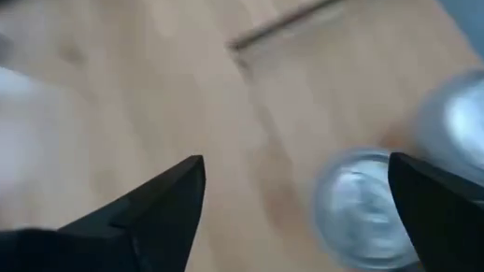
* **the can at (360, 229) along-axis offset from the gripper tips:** 22mm
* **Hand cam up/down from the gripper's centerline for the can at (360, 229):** down
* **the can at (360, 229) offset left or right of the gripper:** 33mm right
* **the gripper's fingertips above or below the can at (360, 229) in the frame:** above
